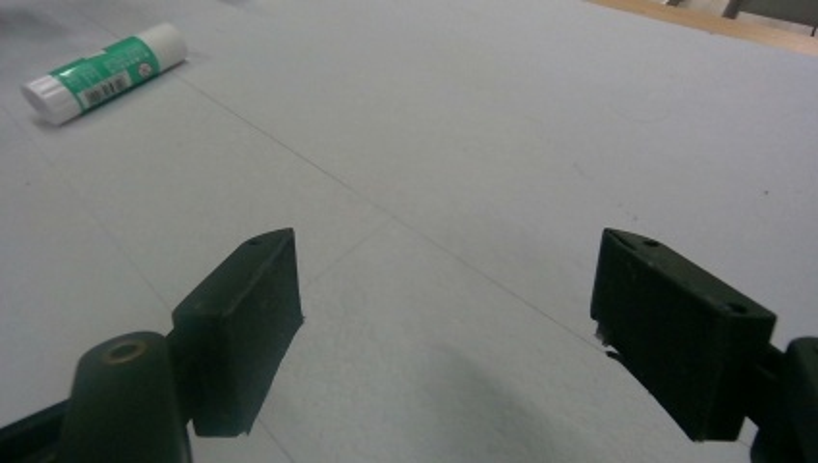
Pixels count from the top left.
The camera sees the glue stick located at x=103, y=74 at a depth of 9.8in.
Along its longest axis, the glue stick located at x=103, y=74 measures 3.8in.
